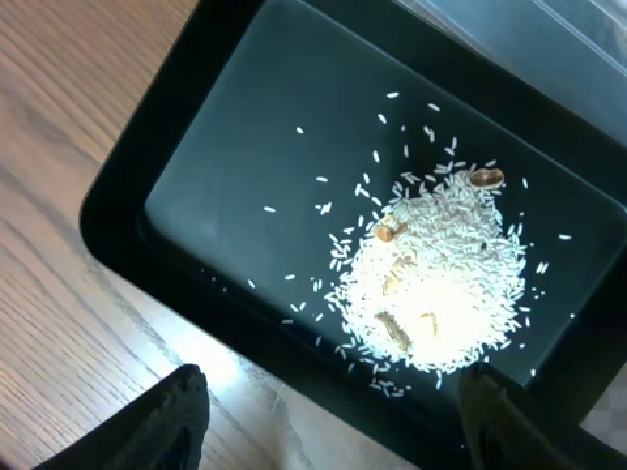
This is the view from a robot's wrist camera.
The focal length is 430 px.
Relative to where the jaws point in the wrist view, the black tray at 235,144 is 11 millimeters up.
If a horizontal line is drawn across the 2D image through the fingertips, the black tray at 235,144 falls above it.
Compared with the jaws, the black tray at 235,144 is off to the left.
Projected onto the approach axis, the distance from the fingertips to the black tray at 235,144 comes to 174 millimeters.
